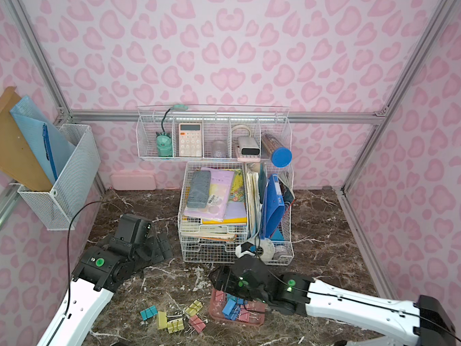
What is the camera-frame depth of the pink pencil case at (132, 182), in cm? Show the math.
Edge pixels: (109, 182), (155, 182)
Actual size ≈ 21.6 cm
Apparent size = 155 − 109 = 46 px
Focal length ≈ 260 px
Distance from the camera = focal length × actual size ÷ apparent size = 260 × 21.6 ÷ 46 = 122.1 cm
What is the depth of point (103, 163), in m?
1.157
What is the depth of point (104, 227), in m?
1.100
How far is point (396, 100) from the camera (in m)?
0.901
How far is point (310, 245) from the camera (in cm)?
103.6
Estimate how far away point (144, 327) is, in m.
0.838
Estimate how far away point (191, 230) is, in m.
0.831
